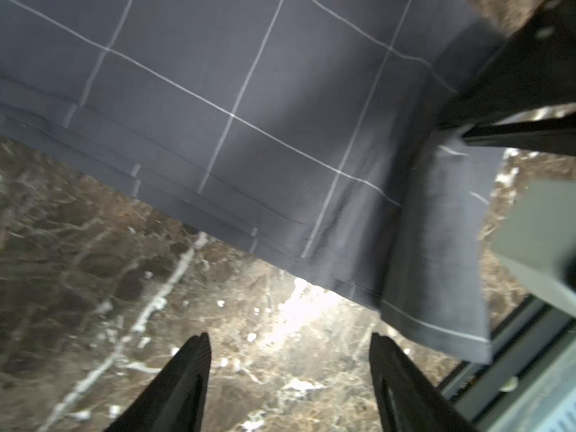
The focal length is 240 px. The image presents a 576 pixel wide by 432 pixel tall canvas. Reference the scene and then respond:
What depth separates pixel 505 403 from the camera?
0.213 metres

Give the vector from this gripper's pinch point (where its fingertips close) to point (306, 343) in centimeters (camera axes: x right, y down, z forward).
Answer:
(1.1, 4.3, 9.2)

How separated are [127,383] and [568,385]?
14.87 inches

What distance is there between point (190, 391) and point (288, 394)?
0.437ft

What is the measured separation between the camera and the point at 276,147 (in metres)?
0.158

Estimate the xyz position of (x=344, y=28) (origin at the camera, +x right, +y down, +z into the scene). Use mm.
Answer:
(36, -111, 150)

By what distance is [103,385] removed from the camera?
0.171 metres

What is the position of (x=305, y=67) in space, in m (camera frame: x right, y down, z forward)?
(0.012, -0.088, 0.151)

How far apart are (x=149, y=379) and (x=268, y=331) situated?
8.7 centimetres

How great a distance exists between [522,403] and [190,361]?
0.301m

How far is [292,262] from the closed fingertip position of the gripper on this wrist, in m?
0.080

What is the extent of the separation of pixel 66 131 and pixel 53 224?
0.187 ft

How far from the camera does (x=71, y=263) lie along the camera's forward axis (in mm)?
163

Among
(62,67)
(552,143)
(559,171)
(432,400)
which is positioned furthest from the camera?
(559,171)

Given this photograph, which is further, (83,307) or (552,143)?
(83,307)

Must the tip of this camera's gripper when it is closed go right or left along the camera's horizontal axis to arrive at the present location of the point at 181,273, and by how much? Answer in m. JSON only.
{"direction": "left", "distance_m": 0.077}

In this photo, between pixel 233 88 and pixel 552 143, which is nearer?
pixel 552 143

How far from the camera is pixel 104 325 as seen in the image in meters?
0.169

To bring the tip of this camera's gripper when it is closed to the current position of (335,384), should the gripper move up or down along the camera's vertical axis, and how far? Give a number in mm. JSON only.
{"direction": "down", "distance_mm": 76}

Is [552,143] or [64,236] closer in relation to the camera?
[552,143]

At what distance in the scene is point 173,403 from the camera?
0.070 meters

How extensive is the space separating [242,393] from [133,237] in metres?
0.132

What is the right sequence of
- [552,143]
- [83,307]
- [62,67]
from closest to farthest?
[552,143] < [62,67] < [83,307]

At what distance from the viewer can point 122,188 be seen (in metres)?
0.160

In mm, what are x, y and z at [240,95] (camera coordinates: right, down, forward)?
(-30, -72, 153)

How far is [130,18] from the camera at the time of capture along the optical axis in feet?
0.485

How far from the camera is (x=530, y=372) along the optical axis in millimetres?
217
